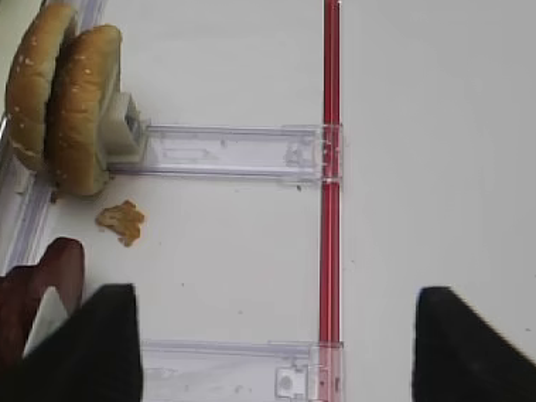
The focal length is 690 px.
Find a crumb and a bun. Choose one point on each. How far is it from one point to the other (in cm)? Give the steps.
Crumb: pixel (122, 218), depth ≈ 37.7 cm
Bun: pixel (53, 29), depth ≈ 33.0 cm
Offset across the image ≈ 9.8 cm
Depth offset = 37.7 − 33.0 = 4.7 cm
Total distance = √(offset across the image² + depth offset²) = √(9.8² + 4.7²) = 10.9 cm
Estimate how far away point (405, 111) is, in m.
0.418
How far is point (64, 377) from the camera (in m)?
0.094
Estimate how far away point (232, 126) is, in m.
0.413
